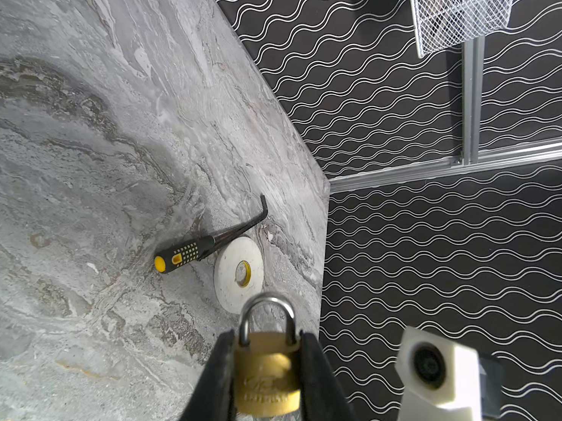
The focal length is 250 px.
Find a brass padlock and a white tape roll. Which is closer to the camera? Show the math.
Brass padlock: pixel (266, 386), depth ≈ 7.2 cm
White tape roll: pixel (238, 264), depth ≈ 43.2 cm
Comparison: 7.2 < 43.2
Closer: brass padlock
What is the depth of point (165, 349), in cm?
31.5
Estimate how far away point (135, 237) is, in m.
0.30
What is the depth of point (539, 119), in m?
0.58
